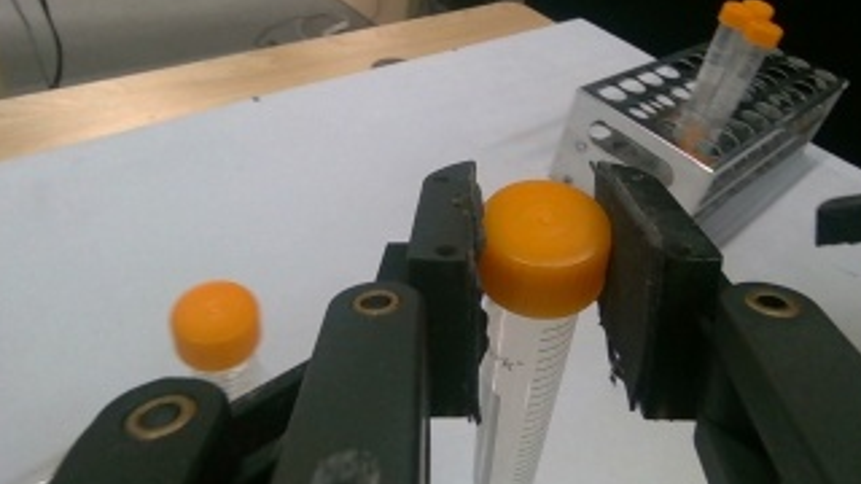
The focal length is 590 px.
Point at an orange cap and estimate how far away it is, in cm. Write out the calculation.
Location: (216, 305)
Edges: (215, 280), (215, 369)
Size in pixels = 369 − 280 = 89 px
Real size ≈ 2.2 cm
Depth = focal length × real size ÷ size in pixels = 590 × 2.2 ÷ 89 = 14.6 cm
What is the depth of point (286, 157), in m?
0.386
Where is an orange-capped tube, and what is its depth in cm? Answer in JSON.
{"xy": [544, 221], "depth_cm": 9.4}
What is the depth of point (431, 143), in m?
0.427
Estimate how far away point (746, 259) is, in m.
0.391
